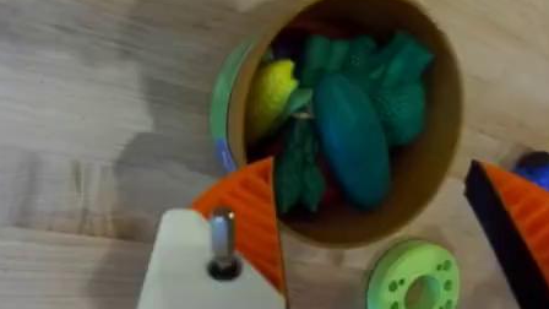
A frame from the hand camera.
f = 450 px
Q: How about the dark green vegetable seen at 351,137, does it exceed 7.6 cm across?
A: no
Q: Can you estimate how long the dark green vegetable seen at 351,137 is? Answer in cm. Use a full sentence.
A: The longest visible dimension of the dark green vegetable seen at 351,137 is 7.8 cm.
Q: Ranking the bucket seen at 436,146 and the lime-green disc seen at 416,282 by distance from the camera, which comes out farther? Use a full sentence.
A: Of the bucket seen at 436,146 and the lime-green disc seen at 416,282, the more distant from the viewpoint is the lime-green disc.
